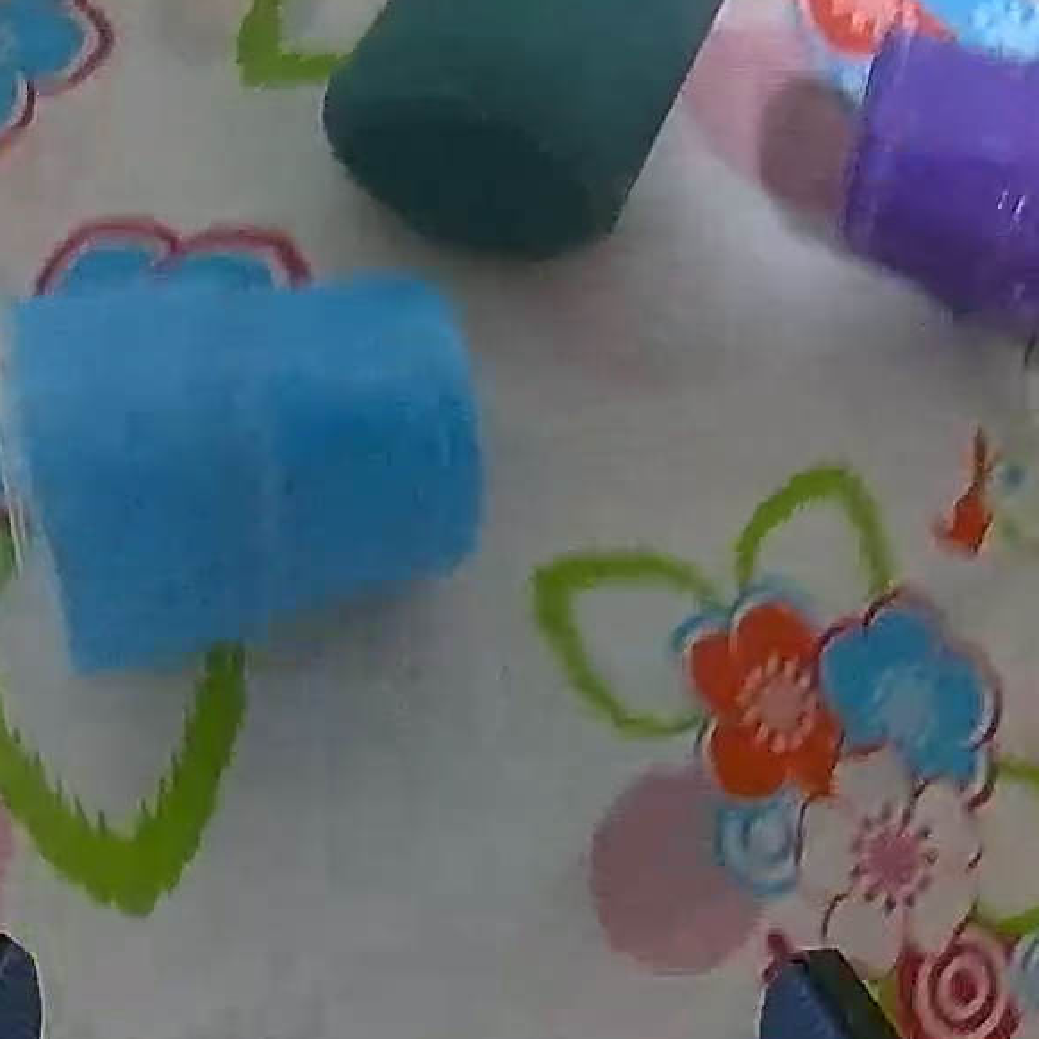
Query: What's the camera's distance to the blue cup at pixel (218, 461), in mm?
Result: 157 mm
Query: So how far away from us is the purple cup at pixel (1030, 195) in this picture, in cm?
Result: 17.8 cm
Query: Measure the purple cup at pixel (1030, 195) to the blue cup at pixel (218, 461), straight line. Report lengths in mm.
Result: 167 mm
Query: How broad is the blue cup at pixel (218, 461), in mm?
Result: 72 mm
